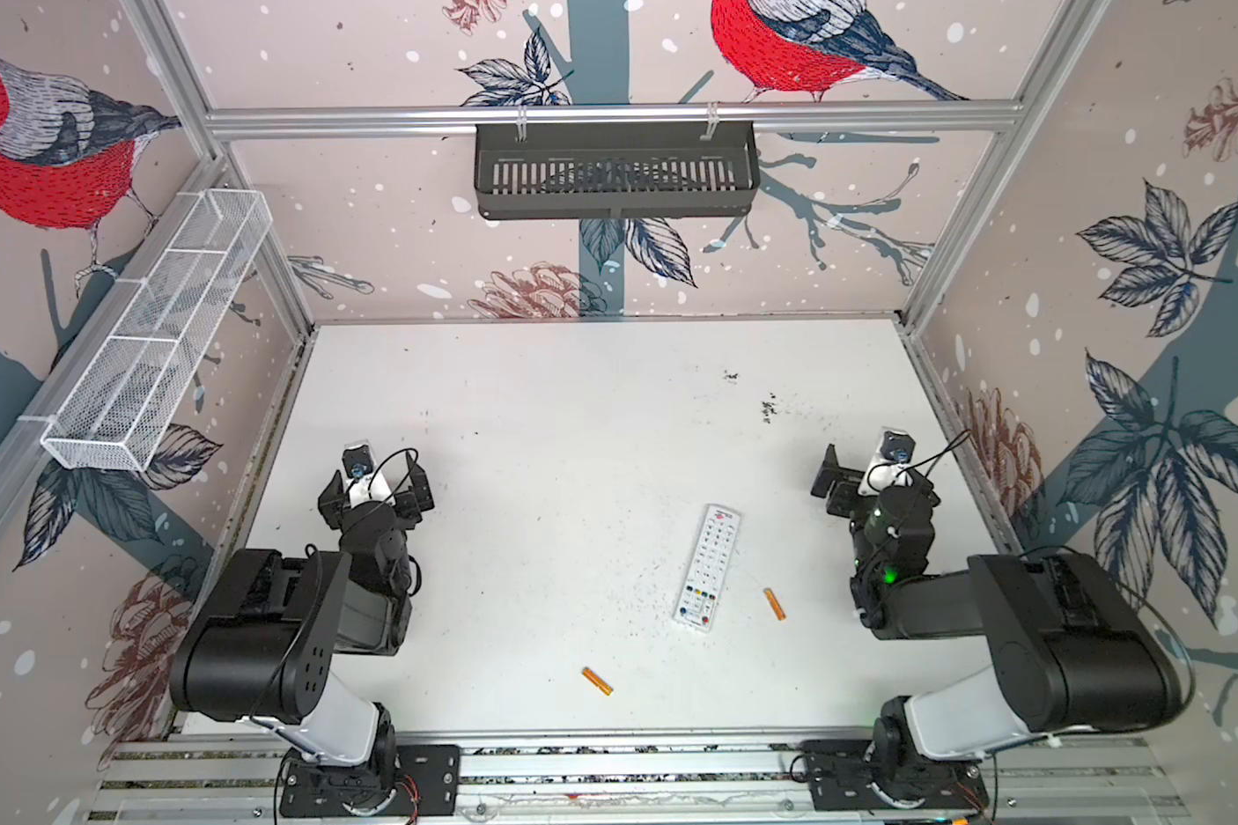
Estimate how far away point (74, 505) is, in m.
0.736
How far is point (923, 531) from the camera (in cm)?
68.7
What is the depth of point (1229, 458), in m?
0.646
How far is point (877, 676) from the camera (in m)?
0.829
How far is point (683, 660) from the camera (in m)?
0.842
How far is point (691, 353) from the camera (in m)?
1.219
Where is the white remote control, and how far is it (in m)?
(700, 600), 0.870 m
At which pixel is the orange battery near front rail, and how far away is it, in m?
(586, 672), 0.828 m
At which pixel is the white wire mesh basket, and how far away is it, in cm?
(121, 406), 72.8 cm
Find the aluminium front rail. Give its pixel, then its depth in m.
(138, 781), 0.772 m
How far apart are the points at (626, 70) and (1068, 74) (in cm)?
61.0
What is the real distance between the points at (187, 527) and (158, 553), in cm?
6.2
